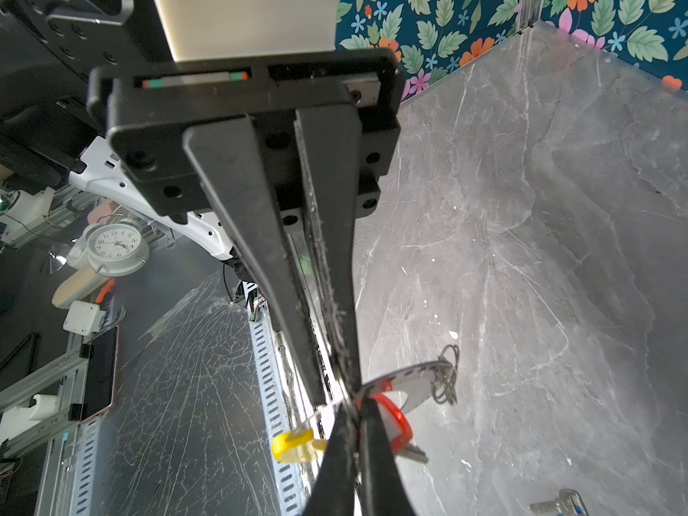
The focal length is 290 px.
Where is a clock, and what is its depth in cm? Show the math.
Position in the image: (117, 244)
Endpoints: (109, 224), (124, 274)
Apparent size = √((124 - 109)² + (274 - 224)²) = 52 px
True size ≈ 12.1 cm
Depth = focal length · true size / apparent size = 290 · 12.1 / 52 = 67.5 cm
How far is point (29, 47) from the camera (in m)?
0.175
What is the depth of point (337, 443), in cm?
7.2
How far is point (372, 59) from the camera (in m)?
0.107
